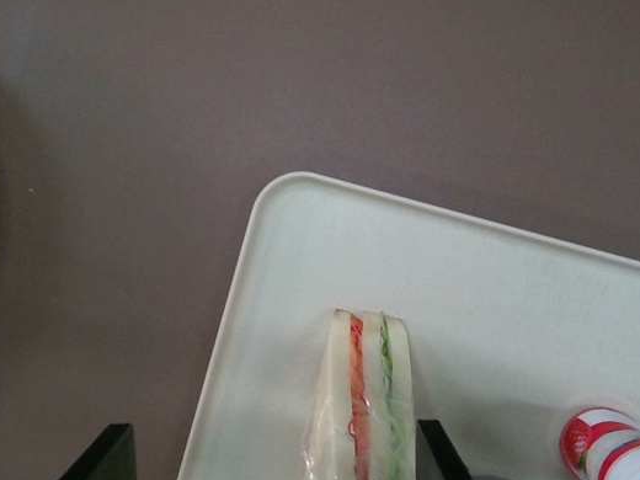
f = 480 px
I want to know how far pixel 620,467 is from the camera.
23.0 centimeters.
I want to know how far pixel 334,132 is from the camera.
32.4 centimeters.
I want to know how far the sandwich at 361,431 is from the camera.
24.4 centimeters.
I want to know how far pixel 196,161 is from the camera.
33.4 centimeters.
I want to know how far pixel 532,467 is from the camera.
29.7 centimeters.
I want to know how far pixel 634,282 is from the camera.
29.6 centimeters.
